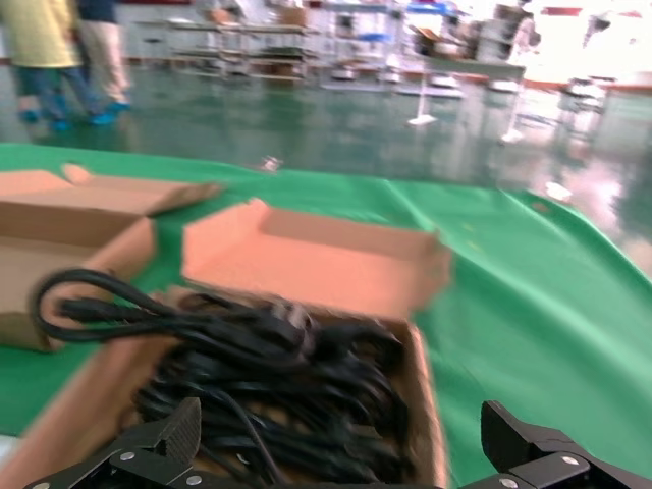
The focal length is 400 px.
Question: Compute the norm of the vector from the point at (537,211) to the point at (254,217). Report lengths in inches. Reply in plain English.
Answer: About 17.0 inches apart.

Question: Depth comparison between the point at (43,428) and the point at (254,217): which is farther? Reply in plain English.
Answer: That would be the point at (254,217).

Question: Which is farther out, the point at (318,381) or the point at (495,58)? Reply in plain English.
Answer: The point at (495,58), it's more distant.

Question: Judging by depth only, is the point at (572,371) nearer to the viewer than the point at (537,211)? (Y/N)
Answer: Y

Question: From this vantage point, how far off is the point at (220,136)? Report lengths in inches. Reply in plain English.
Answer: The camera is 122.3 inches from the point at (220,136).

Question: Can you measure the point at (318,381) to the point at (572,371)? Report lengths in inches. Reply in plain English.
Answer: Around 8.9 inches.

